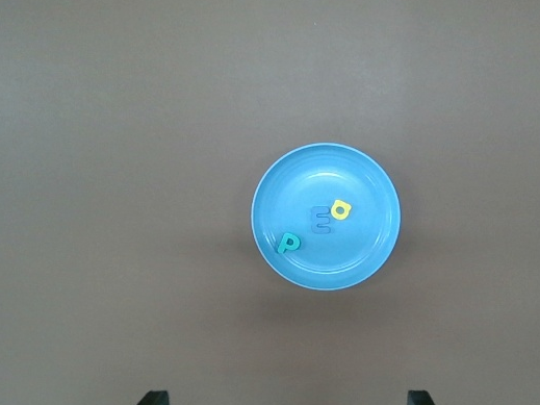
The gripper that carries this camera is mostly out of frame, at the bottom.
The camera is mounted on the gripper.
Q: On which side, left or right, of the fingers is the blue plate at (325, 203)?
Options: left | right
A: right
Q: Using the camera on the wrist, should the hand be nudged up or down to point right at the blue plate?
Options: up | down
A: up
Q: Need depth of the blue plate from the camera.
Options: 1143 millimeters | 547 millimeters | 2388 millimeters | 262 millimeters
A: 547 millimeters
